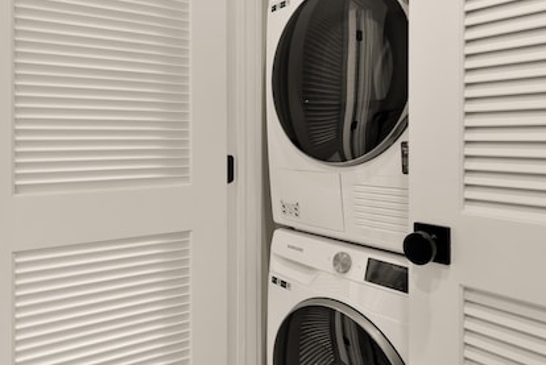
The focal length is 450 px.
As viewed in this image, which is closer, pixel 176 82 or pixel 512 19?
pixel 512 19

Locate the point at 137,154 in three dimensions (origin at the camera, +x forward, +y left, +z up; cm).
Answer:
(123, 36, 8)

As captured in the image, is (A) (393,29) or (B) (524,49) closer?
(B) (524,49)

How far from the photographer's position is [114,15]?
3.83 feet

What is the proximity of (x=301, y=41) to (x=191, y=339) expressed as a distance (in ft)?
3.01

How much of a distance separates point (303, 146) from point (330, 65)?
9.6 inches

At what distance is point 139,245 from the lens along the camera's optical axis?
1.26m

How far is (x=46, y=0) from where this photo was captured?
1081 mm

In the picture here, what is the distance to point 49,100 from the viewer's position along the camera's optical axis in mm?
1111

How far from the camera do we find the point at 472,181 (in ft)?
2.61

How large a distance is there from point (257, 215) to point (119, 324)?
0.51 m

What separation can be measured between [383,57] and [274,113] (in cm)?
42

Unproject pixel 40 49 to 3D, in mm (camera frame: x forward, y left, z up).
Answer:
(1085, 552, 319)

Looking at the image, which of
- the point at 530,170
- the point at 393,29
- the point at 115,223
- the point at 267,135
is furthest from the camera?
the point at 267,135

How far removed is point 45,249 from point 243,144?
623 millimetres

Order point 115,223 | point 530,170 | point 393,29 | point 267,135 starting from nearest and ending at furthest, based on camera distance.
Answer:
point 530,170
point 393,29
point 115,223
point 267,135

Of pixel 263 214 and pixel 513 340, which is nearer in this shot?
pixel 513 340

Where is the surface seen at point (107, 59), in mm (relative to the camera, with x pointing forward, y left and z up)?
(1170, 426, 319)

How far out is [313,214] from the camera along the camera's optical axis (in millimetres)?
1277

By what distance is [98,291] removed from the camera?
1210 millimetres

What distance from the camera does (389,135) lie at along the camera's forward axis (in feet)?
3.39

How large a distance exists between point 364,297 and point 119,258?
0.64 meters

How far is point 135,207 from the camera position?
1229 mm
